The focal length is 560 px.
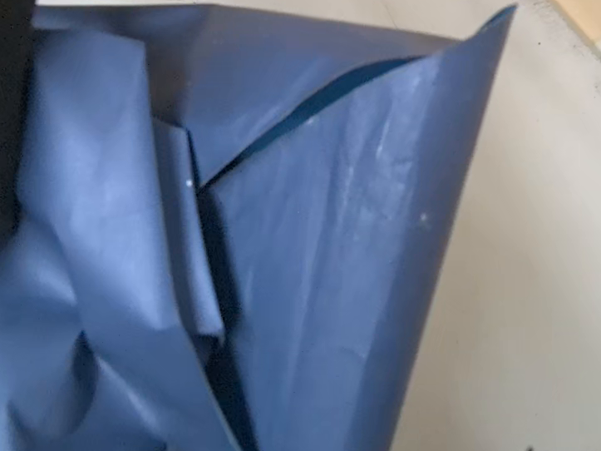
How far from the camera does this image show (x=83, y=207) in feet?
0.301

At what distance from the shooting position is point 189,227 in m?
0.090

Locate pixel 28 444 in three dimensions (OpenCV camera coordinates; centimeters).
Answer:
(-4.4, 3.3, 9.7)

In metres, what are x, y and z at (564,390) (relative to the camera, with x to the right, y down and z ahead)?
(0.136, 0.078, 0.288)

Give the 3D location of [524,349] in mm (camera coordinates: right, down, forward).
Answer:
(118, 59, 292)

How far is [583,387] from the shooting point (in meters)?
0.291

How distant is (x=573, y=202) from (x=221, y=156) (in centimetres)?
31.9

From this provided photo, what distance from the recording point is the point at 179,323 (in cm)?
8.8

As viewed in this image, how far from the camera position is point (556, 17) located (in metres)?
0.430

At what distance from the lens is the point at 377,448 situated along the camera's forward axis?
0.083 meters

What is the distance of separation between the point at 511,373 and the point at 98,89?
0.837ft

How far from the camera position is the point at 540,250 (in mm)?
325

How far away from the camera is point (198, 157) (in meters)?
0.091

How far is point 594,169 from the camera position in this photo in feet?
1.196
